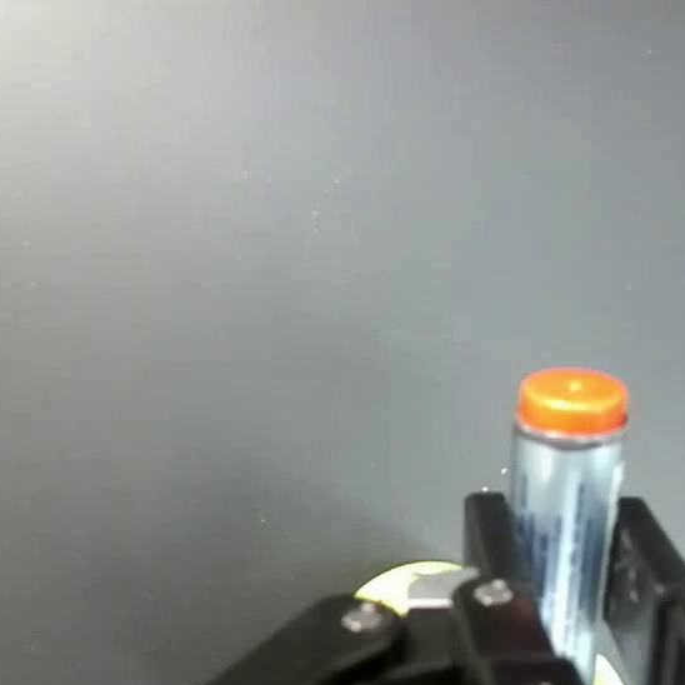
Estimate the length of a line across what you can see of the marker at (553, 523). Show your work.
True span ≈ 1.7 cm
Edges: (515, 520), (611, 529)
Span in the image = √((611 - 515)² + (529 - 520)²) = 96 px
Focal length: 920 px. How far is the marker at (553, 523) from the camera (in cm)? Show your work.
Distance = focal length · true span / span in the image = 920 · 1.7 / 96 = 16.3 cm
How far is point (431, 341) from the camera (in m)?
0.347
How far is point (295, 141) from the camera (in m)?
0.336
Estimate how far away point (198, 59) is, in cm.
32.9
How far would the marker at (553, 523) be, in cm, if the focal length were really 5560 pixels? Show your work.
Distance = focal length · true span / span in the image = 5560 · 1.7 / 96 = 98.5 cm
